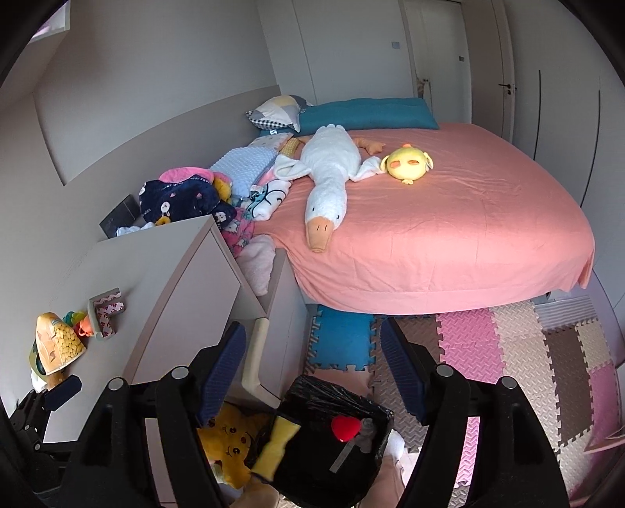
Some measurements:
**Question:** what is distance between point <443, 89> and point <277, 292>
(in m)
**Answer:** about 4.145 metres

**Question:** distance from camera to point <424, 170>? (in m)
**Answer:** about 0.875 metres

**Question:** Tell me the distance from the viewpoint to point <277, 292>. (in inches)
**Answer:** about 28.2 inches

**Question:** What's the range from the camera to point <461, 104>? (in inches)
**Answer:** about 109.0 inches

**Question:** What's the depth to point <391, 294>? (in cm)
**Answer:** about 87.2 centimetres

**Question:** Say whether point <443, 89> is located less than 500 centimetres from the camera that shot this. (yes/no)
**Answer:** yes

